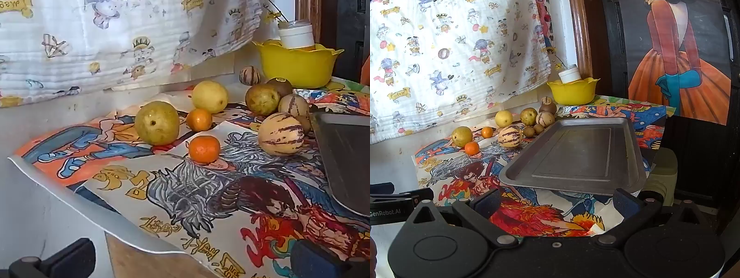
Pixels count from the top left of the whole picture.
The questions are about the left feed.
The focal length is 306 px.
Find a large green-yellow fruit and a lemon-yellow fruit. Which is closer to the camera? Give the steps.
Large green-yellow fruit: pixel (156, 123), depth ≈ 33.7 cm
Lemon-yellow fruit: pixel (210, 96), depth ≈ 46.5 cm
Comparison: 33.7 < 46.5
Answer: large green-yellow fruit
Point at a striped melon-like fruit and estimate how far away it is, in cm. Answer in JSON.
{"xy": [281, 133], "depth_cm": 32.0}
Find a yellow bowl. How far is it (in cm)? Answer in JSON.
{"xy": [297, 64], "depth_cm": 61.3}
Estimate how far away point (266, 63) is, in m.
0.667
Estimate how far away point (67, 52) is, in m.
0.322
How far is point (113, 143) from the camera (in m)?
0.364
